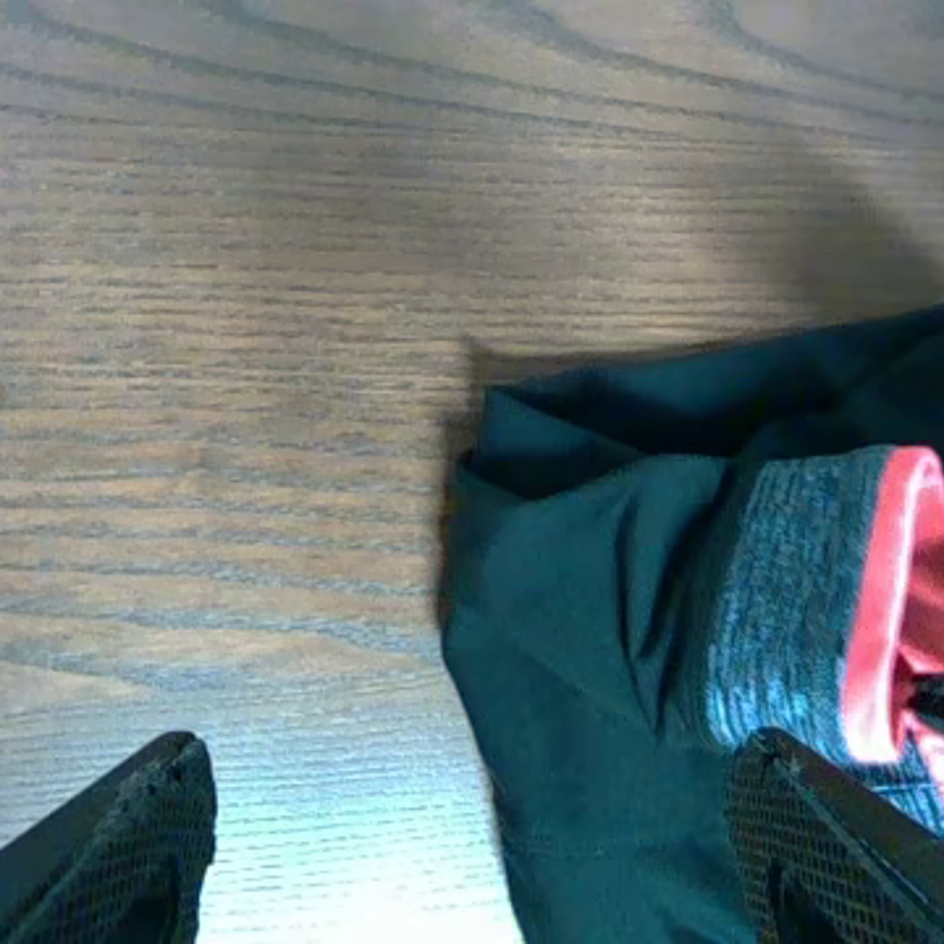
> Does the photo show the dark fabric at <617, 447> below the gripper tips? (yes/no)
No.
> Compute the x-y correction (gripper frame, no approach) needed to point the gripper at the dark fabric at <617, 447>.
Go 44 millimeters to the right and 38 millimeters down.
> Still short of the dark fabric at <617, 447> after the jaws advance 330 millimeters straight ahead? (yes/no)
No
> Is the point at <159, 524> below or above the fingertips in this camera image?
In the camera image, the point at <159, 524> is above the fingertips.
